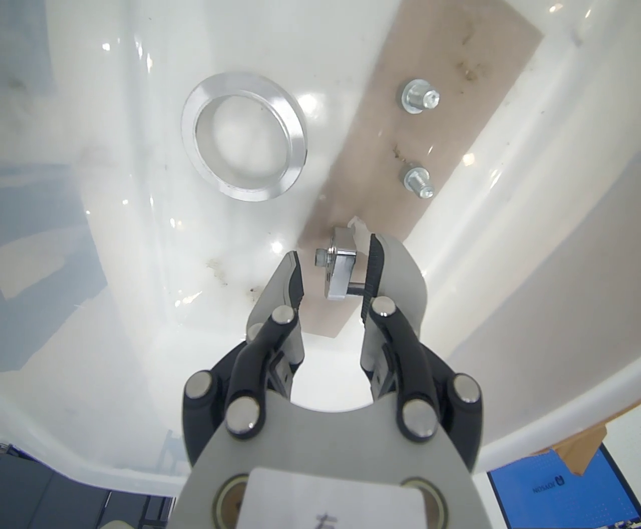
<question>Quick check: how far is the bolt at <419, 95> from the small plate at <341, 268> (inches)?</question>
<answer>The distance of the bolt at <419, 95> from the small plate at <341, 268> is about 3.2 inches.</answer>
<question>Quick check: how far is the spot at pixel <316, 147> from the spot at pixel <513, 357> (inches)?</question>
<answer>The distance of the spot at pixel <316, 147> from the spot at pixel <513, 357> is about 8.0 inches.</answer>
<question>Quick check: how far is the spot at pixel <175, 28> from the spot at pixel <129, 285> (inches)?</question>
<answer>The distance of the spot at pixel <175, 28> from the spot at pixel <129, 285> is about 5.8 inches.</answer>
